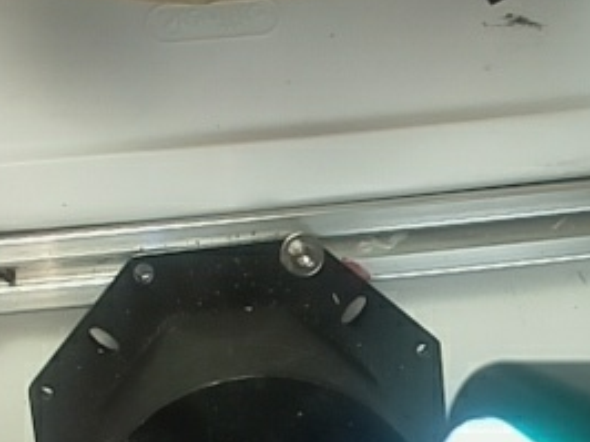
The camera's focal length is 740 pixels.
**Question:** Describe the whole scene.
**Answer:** A black plate with angled corners and several holes sits at the bottom of the photo, with a shiny round screw head near its top edge. Behind it, a silver metal rail runs across the view against pale, slightly marked surfaces. A dark rounded object with a bright bluish glow is in the lower right corner.

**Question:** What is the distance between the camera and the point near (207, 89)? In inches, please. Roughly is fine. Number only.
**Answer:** 11

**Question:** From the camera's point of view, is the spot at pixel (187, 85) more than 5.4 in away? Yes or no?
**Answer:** yes

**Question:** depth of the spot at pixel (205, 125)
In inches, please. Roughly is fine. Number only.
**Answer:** 11

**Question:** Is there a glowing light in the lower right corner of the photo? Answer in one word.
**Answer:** Yes

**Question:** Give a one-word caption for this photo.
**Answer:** Hardware

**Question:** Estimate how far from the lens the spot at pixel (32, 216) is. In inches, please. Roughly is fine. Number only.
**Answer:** 11

